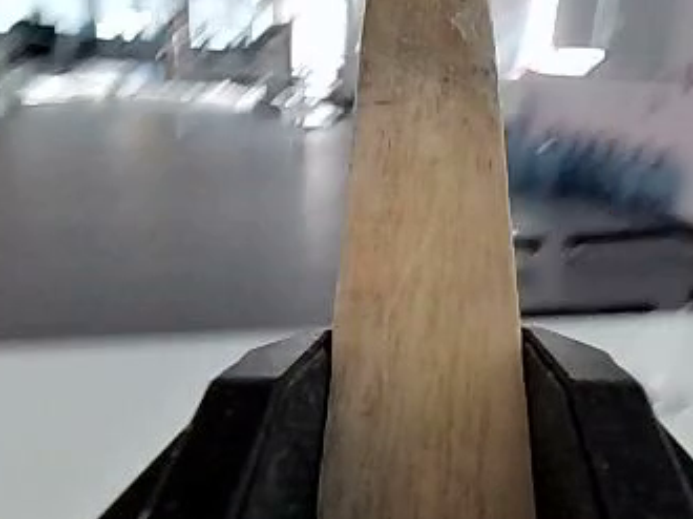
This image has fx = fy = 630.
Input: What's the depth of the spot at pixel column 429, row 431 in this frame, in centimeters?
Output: approx. 8.3 centimeters
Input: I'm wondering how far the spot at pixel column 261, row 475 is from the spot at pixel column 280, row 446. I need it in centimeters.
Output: approx. 0.6 centimeters
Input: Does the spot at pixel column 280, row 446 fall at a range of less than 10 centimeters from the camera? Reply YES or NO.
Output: YES
